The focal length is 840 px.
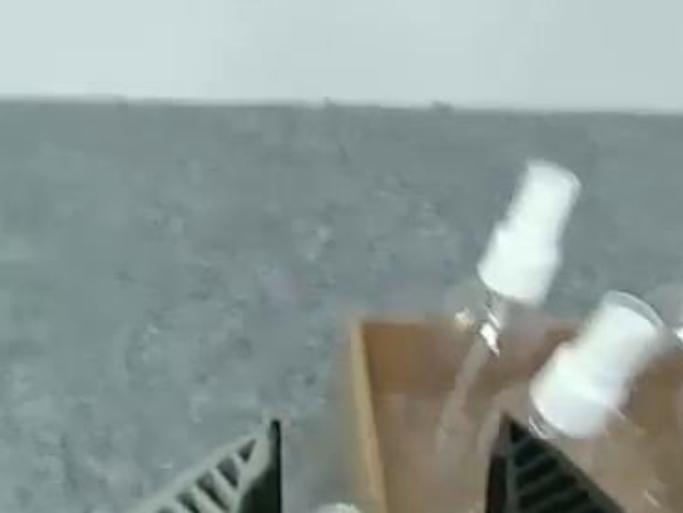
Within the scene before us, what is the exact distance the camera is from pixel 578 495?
105 mm

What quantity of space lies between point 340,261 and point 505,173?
115 mm

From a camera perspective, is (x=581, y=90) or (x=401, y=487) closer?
(x=401, y=487)

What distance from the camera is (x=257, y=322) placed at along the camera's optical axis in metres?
0.374

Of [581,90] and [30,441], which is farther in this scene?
[581,90]

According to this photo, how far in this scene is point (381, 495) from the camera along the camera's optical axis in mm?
293

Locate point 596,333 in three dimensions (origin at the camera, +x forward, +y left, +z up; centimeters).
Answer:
(22.3, -6.9, -2.1)

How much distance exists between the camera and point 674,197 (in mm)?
457

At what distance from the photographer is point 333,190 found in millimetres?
433

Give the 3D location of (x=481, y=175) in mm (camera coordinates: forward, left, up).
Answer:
(452, -75, 43)

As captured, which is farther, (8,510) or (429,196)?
(429,196)

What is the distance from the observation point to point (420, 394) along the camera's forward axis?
359 millimetres

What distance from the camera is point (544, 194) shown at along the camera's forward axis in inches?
10.17

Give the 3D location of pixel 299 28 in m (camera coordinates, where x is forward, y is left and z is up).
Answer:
(0.472, 0.022, 0.123)

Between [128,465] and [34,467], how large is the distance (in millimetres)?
35

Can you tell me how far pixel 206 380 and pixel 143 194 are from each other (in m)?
0.111

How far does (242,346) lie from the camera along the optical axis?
14.36 inches

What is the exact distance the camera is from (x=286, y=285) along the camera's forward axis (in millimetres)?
389

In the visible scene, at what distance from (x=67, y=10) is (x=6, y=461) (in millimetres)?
250

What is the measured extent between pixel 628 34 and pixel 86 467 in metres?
0.371

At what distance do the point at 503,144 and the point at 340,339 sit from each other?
0.553ft
